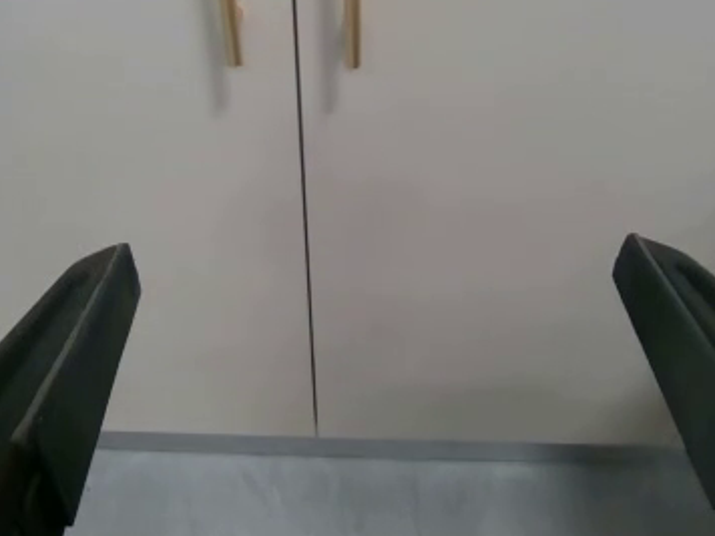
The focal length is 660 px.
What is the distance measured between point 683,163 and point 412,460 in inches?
18.16

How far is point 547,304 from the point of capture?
23.62 inches

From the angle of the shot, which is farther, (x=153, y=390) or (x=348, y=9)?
(x=153, y=390)

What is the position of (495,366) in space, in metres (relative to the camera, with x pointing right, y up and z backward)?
(0.133, -0.096, -0.647)

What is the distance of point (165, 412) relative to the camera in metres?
0.673

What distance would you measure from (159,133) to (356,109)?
144 millimetres

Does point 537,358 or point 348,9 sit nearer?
point 348,9

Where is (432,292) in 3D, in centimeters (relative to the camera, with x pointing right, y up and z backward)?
(6.5, -2.1, -58.7)

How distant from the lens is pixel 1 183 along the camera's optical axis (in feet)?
1.635

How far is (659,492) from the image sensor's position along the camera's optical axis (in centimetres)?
78.6

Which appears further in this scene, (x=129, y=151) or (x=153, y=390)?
(x=153, y=390)

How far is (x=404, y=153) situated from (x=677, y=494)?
574 mm

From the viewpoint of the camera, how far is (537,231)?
0.550m

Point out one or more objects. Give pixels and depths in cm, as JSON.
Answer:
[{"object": "cupboard doors", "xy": [292, 143], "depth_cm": 48.9}]

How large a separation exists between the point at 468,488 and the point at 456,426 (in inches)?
4.90

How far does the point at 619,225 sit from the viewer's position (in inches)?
21.59

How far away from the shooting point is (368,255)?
0.559 metres

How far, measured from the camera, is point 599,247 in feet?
1.844
